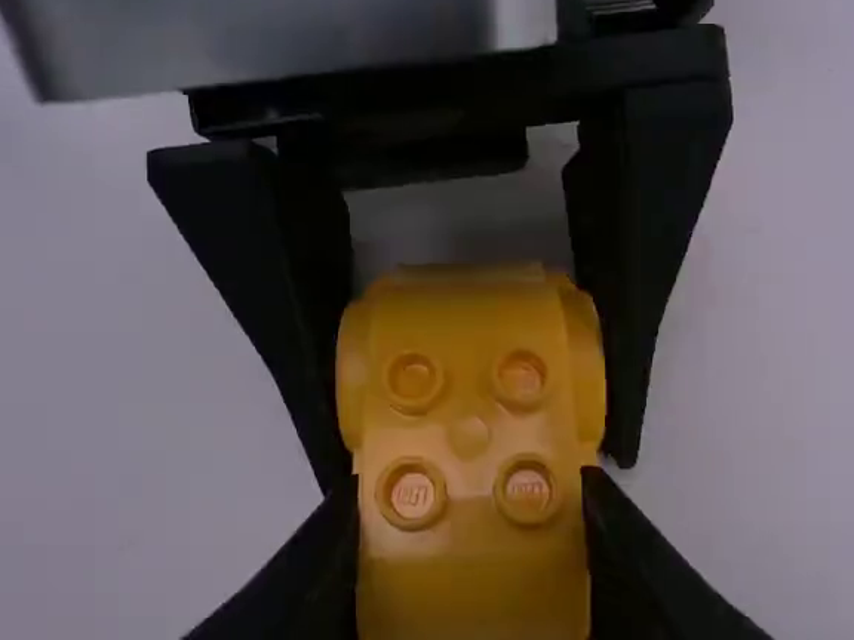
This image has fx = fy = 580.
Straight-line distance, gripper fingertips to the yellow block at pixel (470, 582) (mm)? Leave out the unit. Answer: 16
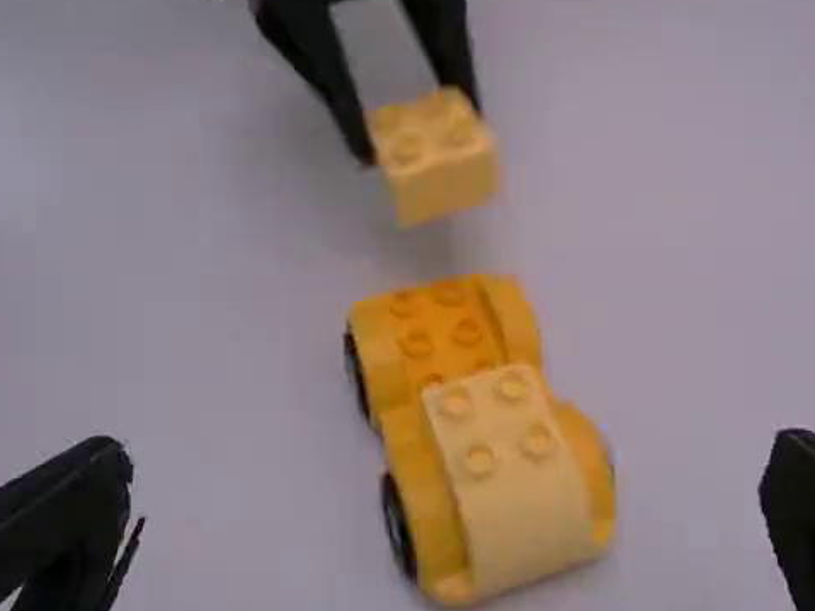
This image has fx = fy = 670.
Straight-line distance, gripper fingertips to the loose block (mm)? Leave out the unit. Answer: 107
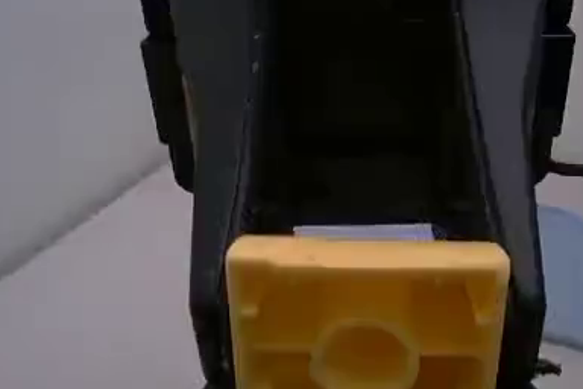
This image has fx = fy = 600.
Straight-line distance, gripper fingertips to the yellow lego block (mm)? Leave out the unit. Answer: 25
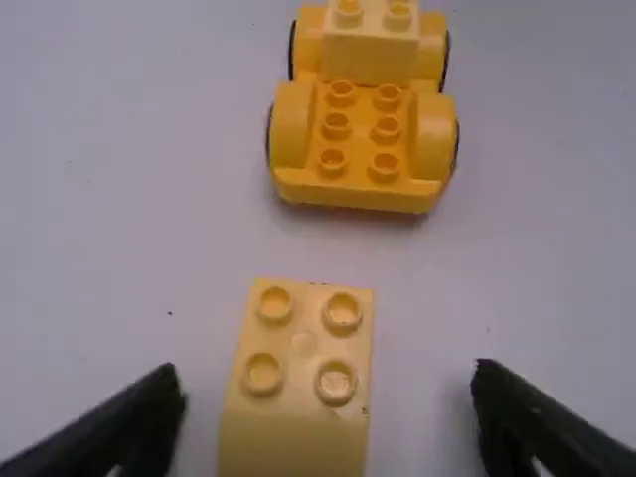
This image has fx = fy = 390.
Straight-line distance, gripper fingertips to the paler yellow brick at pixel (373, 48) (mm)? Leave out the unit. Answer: 106
